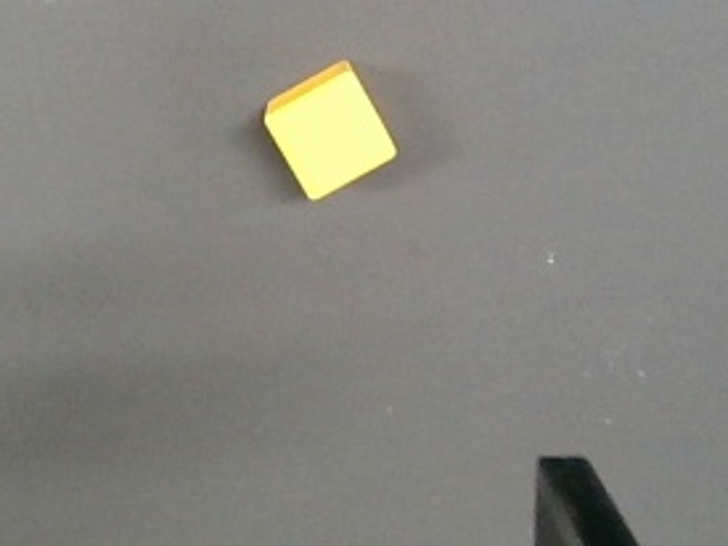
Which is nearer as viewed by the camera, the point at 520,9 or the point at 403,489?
the point at 520,9

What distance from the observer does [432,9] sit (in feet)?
1.78

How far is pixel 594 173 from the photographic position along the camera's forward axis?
0.58 metres

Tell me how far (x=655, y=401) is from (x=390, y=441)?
0.508 feet

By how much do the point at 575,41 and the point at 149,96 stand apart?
233 millimetres

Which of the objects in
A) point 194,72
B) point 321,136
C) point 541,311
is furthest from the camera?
point 541,311

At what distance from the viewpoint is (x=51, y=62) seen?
1.761ft

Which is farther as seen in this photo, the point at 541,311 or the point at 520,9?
the point at 541,311

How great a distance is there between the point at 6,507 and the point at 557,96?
0.40m

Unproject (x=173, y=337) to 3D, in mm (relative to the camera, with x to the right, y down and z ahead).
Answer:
(-110, 36, 591)

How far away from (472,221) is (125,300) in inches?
7.91

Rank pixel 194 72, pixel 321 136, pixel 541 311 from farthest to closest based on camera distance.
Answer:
1. pixel 541 311
2. pixel 194 72
3. pixel 321 136

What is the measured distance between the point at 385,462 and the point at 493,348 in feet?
0.31

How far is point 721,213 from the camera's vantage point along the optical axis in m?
0.59

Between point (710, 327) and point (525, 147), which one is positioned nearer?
point (525, 147)

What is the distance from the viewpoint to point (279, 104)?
0.52 meters

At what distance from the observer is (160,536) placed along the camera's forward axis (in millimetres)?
630

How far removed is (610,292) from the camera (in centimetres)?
59.9

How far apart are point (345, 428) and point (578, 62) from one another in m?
0.25

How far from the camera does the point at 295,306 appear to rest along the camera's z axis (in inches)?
23.21

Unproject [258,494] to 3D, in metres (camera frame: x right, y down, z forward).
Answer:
(-0.064, 0.129, 0.625)

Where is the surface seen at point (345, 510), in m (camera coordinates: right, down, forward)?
(-0.012, 0.138, 0.632)

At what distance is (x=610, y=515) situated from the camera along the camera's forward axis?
0.452ft
